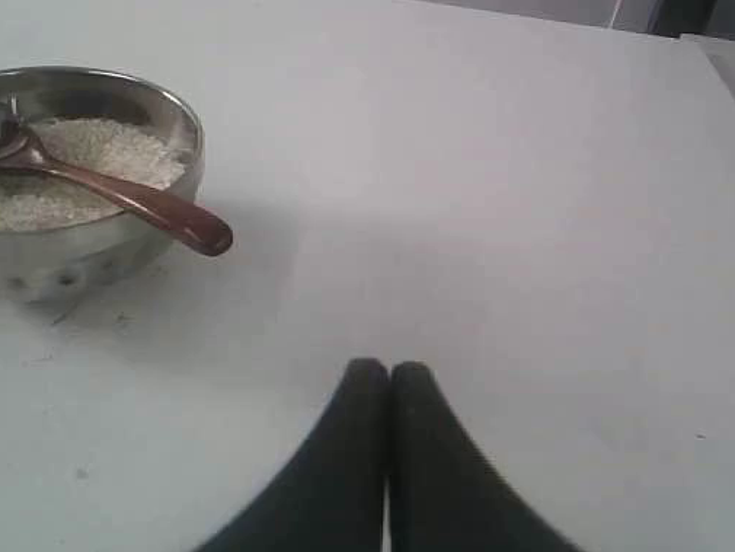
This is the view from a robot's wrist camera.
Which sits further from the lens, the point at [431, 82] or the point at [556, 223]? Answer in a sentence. The point at [431, 82] lies farther out.
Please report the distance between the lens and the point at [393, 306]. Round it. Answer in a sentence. It's 15 inches away.
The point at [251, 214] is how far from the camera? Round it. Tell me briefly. Looks like 17 inches.
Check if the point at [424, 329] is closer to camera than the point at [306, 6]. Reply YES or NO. YES
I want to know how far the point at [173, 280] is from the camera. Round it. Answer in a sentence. It's 15 inches away.
